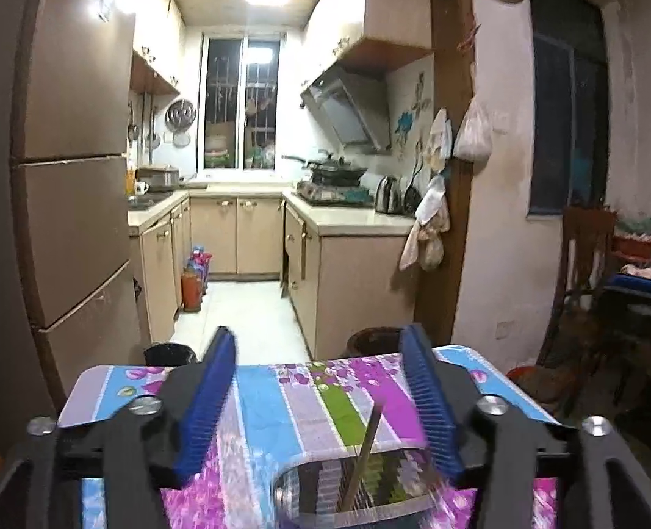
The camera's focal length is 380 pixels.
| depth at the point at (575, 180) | 1732 millimeters |
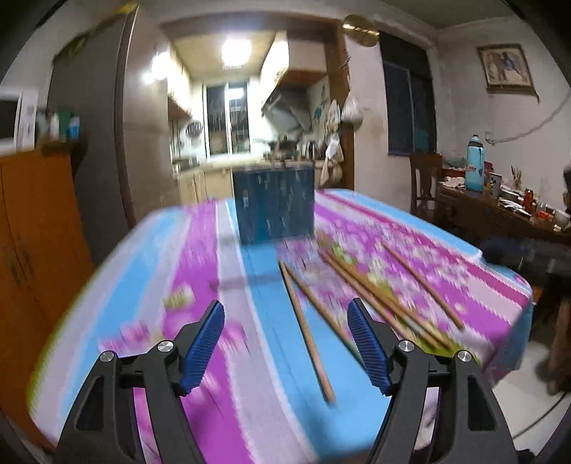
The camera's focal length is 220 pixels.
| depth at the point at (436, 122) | 1699 millimeters |
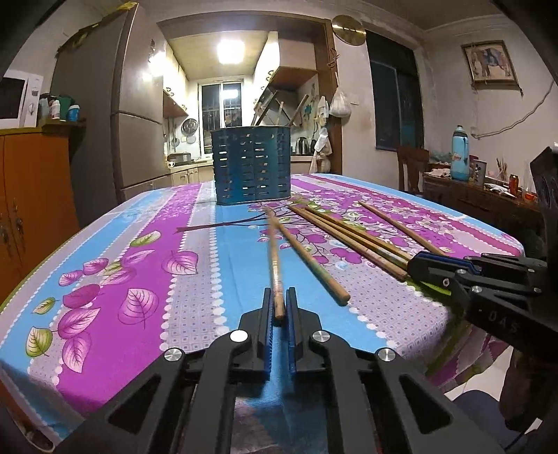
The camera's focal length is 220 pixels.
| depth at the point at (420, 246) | 200 millimeters |
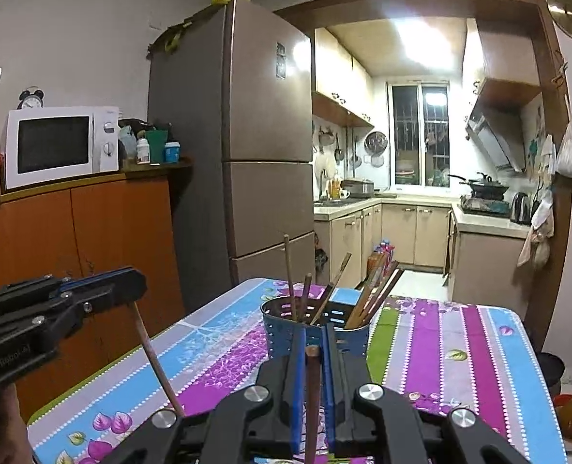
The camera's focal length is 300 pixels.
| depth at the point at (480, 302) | 1465 millimeters |
